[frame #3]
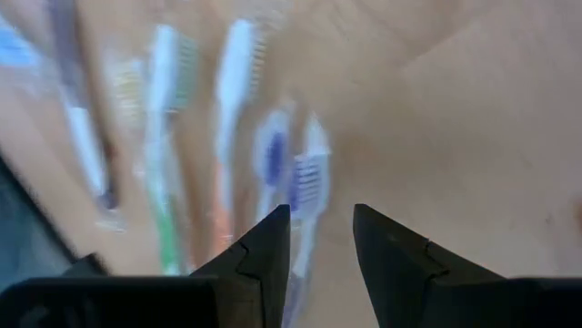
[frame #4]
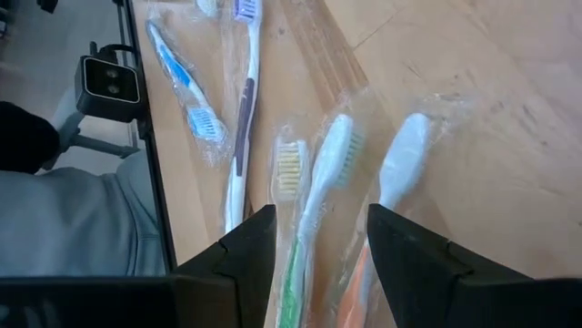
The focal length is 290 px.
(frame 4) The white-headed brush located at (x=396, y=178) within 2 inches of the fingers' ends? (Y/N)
Y.
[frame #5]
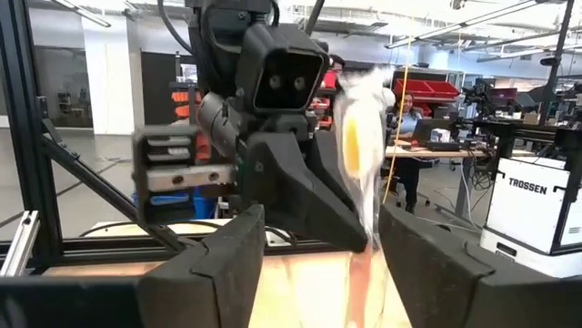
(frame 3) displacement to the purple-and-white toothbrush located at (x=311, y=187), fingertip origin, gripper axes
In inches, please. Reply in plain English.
It's 0.1 inches to the left, 0.0 inches up and 1.0 inches forward.
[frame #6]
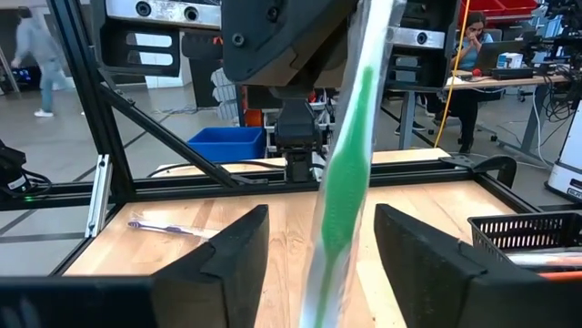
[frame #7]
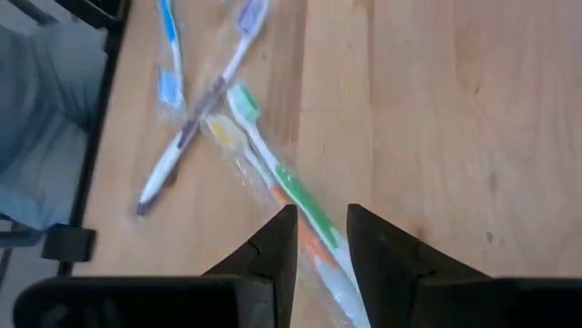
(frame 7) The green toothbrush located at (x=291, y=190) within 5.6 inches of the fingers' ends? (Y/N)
Y.
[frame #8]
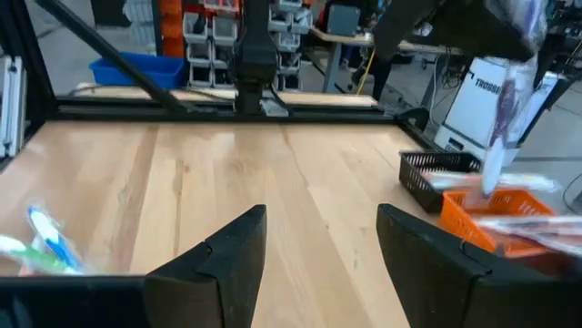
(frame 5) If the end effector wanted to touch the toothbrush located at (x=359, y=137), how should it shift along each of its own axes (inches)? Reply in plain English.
It needs 0.7 inches to the right, 0.9 inches up and 0.9 inches forward.
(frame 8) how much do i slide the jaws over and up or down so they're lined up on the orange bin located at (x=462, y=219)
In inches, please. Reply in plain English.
Move 8.2 inches to the right and 5.6 inches down to align with the orange bin located at (x=462, y=219).
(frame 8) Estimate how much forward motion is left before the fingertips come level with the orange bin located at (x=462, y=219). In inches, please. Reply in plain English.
It's 9.2 inches.
